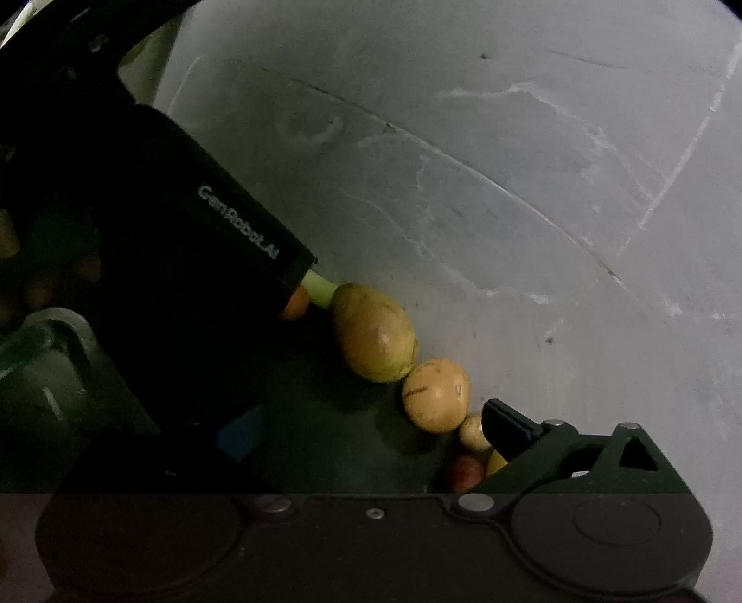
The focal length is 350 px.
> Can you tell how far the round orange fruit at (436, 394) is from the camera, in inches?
Around 7.6 inches.
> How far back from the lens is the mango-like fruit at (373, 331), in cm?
Maybe 19.6 centimeters.
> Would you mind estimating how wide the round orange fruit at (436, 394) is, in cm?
4.3 centimeters
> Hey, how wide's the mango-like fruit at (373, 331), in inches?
Roughly 1.7 inches.
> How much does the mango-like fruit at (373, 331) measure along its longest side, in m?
I'd guess 0.065 meters.
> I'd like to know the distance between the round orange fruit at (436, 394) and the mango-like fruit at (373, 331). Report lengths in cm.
The distance is about 5.2 centimeters.
